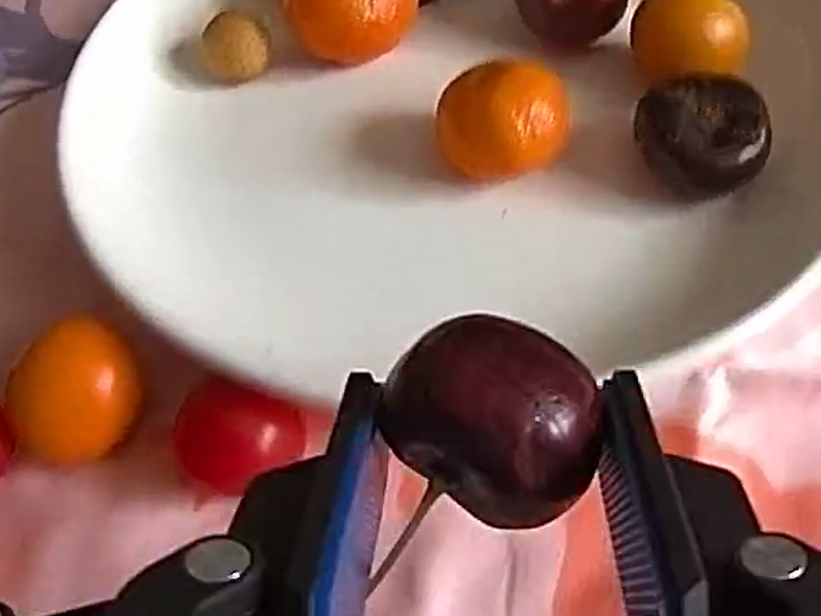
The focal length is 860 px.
Suppose a lens blur is added that grows stronger with distance from the camera. Which of the dark plum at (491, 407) or the red tomato at (229, 432) would be more blurred?
[A] the red tomato
[B] the dark plum
Answer:
[A]
Suppose I flip the picture like a mirror. Where does the red tomato at (229, 432) land relative to the dark plum: left or right?
[A] left
[B] right
Answer:
[B]
If the dark plum stays put and the red tomato at (229, 432) is nudged so they touch, which way is the red tomato at (229, 432) nudged, right or left, as the camera sees it?
[A] left
[B] right
Answer:
[B]
With equal real widths, which would appear narrower in the image: the red tomato at (229, 432) or the dark plum?
[A] the red tomato
[B] the dark plum
Answer:
[A]
